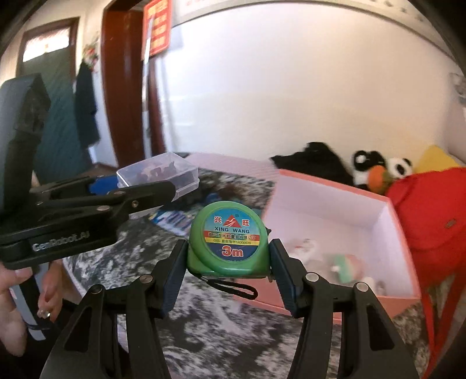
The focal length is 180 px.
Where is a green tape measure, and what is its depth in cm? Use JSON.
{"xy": [229, 239], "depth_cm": 10.1}
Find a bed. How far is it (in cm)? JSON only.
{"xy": [204, 321], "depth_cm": 26.5}
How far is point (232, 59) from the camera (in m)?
0.697
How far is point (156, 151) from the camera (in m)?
1.240
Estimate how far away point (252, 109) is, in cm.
79.7
